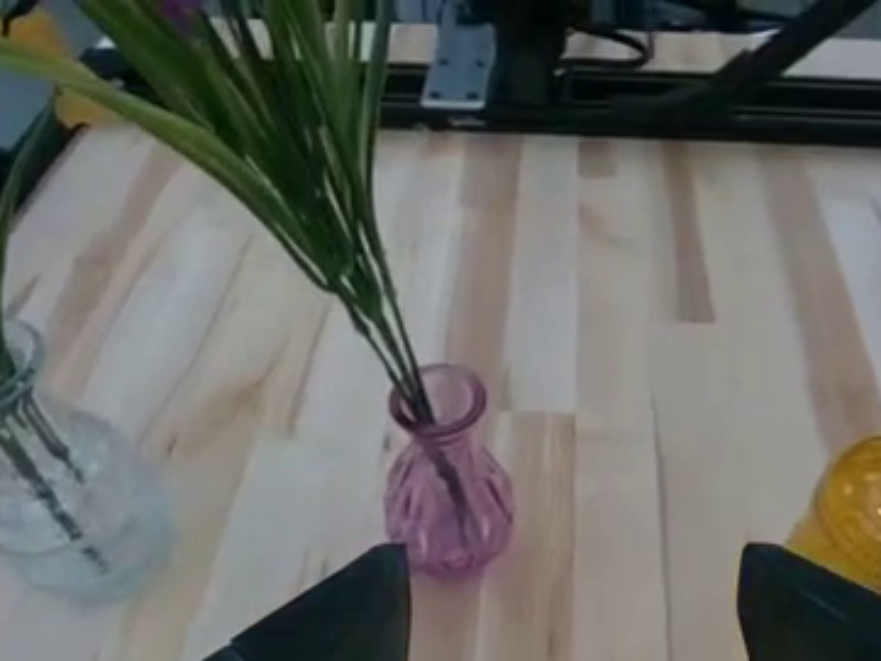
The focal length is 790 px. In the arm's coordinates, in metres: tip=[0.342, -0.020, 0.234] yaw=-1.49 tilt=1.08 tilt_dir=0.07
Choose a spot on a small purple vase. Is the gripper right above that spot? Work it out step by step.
Small purple vase: pixel (450, 503)
Where the gripper would land: below the image
Offset right in the image ~ -0.030 m
Offset up in the image ~ 0.152 m
Image right, in the arm's axes = (cos(yaw), sin(yaw)) = (cos(-1.49), sin(-1.49)) = (0.081, -0.997)
Image up, in the arm's axes = (-sin(yaw), cos(yaw)) = (0.997, 0.081)
Move = offset right * image right + offset up * image up = -0.030 * (0.081, -0.997) + 0.152 * (0.997, 0.081) = (0.149, 0.042) m
Target = tip + move = (0.342, -0.020) + (0.149, 0.042) = (0.491, 0.022) m
Length of the move = sqrt(0.149**2 + 0.042**2) = 0.155 m
Lined up (within 0.02 m)? 0.155 >= 0.02, so no
